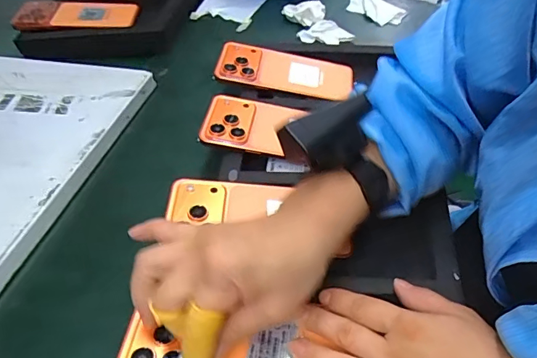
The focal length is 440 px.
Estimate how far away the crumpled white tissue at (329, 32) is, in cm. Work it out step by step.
Opposite edges: (297, 33), (354, 38)
Actual size across the line of sight ≈ 8.5 cm
Size in the image = √((354 - 297)² + (38 - 33)²) = 57 px
Depth = focal length × actual size / size in the image = 440 × 8.5 / 57 = 65.6 cm
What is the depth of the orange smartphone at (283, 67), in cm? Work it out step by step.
Opposite edges: (218, 59), (353, 88)
Actual size across the line of sight ≈ 17.1 cm
Size in the image = √((353 - 218)² + (88 - 59)²) = 138 px
Depth = focal length × actual size / size in the image = 440 × 17.1 / 138 = 54.5 cm
